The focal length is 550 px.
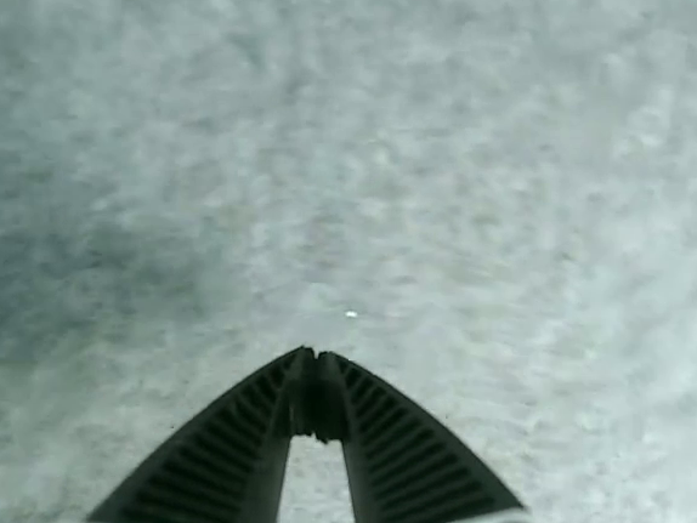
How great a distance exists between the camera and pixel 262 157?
16.3cm

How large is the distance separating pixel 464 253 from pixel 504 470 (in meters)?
0.076

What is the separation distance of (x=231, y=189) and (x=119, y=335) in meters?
0.057

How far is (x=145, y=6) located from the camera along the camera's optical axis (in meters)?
0.156

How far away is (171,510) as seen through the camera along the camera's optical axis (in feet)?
0.266

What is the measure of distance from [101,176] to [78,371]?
0.200 feet

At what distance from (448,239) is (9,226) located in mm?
131

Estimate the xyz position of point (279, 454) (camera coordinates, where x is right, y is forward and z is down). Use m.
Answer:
(-0.013, 0.105, 0.037)

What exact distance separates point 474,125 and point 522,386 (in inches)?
3.38

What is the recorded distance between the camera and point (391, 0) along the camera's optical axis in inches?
6.22

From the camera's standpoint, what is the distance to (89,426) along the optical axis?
0.176 m

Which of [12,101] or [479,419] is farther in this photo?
[479,419]

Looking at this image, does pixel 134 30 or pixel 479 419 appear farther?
pixel 479 419

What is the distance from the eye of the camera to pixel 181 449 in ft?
0.301

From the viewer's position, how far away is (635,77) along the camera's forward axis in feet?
0.539

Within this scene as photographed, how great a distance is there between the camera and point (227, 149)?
163 millimetres

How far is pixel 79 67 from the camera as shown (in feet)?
0.517

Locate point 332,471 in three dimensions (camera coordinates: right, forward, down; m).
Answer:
(-0.005, 0.182, 0.070)

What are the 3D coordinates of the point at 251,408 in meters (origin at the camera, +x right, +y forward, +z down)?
(-0.019, 0.106, 0.028)

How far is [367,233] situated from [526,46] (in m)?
0.073
